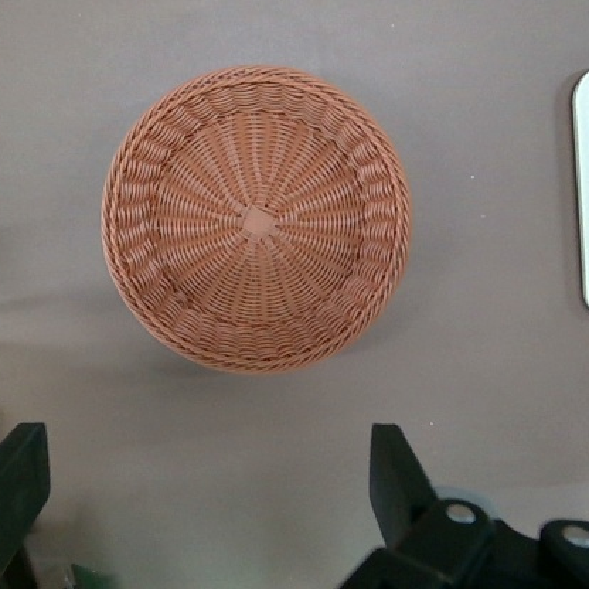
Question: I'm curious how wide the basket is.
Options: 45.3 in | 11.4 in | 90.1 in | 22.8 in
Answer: 11.4 in

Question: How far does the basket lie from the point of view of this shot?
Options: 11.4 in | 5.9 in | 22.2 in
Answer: 22.2 in

